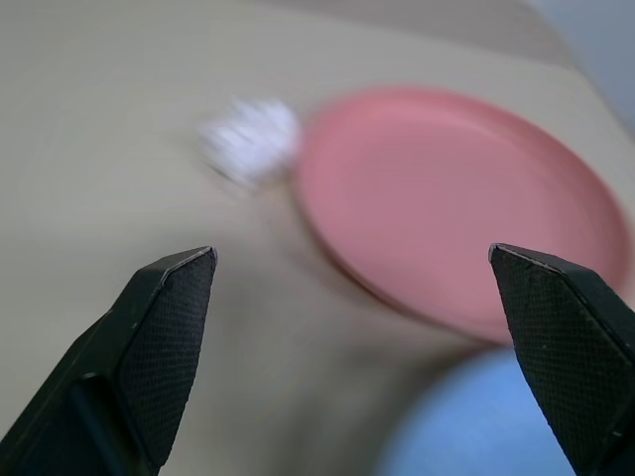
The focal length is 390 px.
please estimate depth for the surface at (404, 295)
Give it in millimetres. About 190 mm.
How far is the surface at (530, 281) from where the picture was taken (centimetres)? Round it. Its depth is about 8 cm.
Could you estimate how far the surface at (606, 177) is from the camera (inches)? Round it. Roughly 12 in.
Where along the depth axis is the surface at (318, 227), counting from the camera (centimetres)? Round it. 20 cm from the camera.
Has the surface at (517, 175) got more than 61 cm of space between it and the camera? no
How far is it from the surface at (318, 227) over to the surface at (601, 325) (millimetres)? Somewhere around 146 mm.
